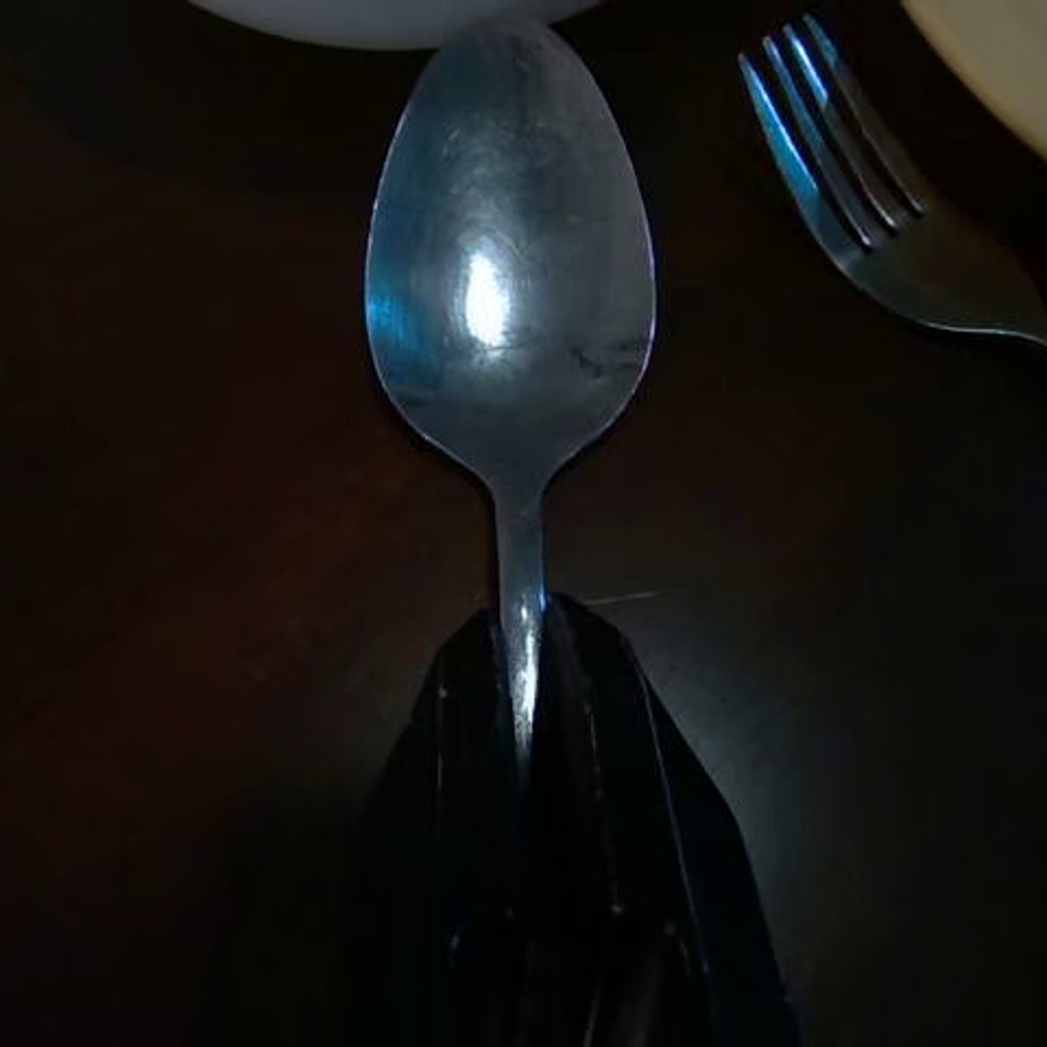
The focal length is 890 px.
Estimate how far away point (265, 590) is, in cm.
11.5
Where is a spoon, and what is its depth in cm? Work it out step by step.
Position in the image: (509, 262)
Endpoints: (389, 396), (631, 396)
Apparent span = 631 - 389 = 242 px
Real span ≈ 3.1 cm
Distance = focal length · real span / apparent span = 890 · 3.1 / 242 = 11.4 cm
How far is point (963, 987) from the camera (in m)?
0.099
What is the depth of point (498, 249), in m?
0.118
